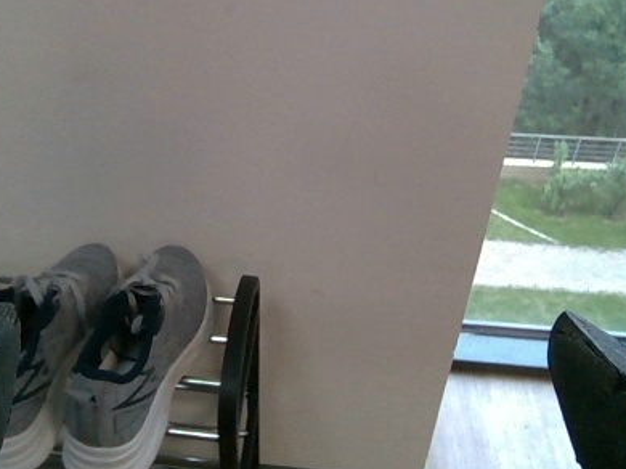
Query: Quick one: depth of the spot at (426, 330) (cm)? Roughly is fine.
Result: 74cm
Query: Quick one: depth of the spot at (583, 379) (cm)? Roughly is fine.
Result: 10cm
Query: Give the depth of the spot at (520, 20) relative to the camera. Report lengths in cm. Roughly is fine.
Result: 54cm
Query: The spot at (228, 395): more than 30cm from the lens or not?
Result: Yes
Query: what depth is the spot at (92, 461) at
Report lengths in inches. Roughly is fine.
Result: 21in
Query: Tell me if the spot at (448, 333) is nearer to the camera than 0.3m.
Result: No
